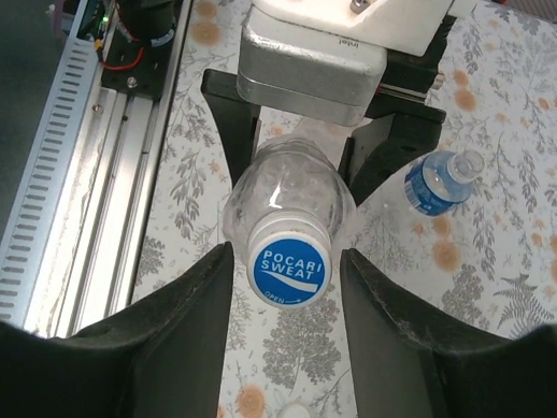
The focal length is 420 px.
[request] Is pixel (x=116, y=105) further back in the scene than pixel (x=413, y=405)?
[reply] yes
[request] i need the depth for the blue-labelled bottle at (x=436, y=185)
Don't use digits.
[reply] seventeen inches
